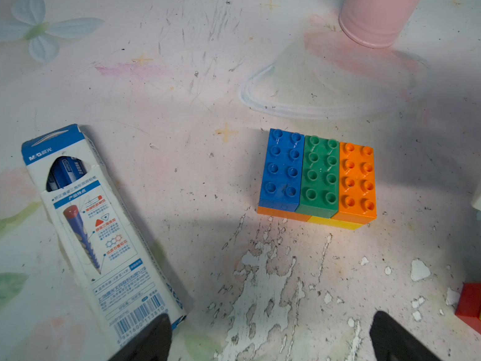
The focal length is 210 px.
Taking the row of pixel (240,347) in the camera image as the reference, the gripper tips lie above it.
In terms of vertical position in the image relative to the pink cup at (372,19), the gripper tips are further down.
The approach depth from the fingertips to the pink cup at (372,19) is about 27 cm.
